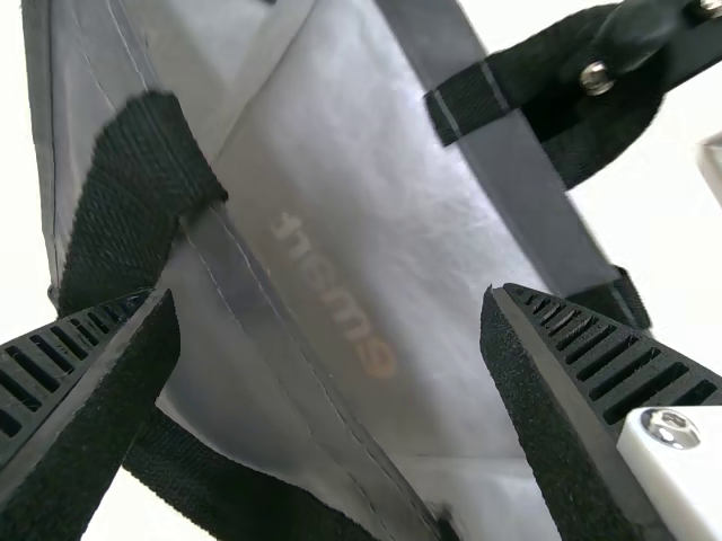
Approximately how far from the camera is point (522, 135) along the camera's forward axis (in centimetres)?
20.0

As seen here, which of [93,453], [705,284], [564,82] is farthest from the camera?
[705,284]

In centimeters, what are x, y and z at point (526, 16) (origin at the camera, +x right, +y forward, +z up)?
(10.3, 27.4, 15.9)

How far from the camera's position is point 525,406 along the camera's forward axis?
0.09m

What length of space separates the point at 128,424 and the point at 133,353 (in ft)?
0.05

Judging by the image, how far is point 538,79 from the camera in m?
0.18

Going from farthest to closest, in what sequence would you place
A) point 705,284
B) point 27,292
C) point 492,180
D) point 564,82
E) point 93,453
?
point 27,292, point 705,284, point 492,180, point 564,82, point 93,453

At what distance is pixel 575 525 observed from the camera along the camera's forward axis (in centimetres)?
6.7

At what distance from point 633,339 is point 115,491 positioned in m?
0.45

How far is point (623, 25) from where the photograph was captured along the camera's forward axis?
0.16m

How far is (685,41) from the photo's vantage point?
0.538 ft

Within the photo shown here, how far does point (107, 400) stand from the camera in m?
0.08

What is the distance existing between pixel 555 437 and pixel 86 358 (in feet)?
0.28

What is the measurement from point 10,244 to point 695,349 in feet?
1.98

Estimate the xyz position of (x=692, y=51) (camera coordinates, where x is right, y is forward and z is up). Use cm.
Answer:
(12.4, 16.5, 8.2)

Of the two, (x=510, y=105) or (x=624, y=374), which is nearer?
(x=624, y=374)

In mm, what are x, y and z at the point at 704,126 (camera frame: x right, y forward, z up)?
(221, 282, 92)

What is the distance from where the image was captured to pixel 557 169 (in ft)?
0.65

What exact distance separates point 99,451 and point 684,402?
99 millimetres

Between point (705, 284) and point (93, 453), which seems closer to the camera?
point (93, 453)

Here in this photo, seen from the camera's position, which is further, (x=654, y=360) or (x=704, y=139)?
(x=704, y=139)

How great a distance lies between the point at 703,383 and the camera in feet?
0.23
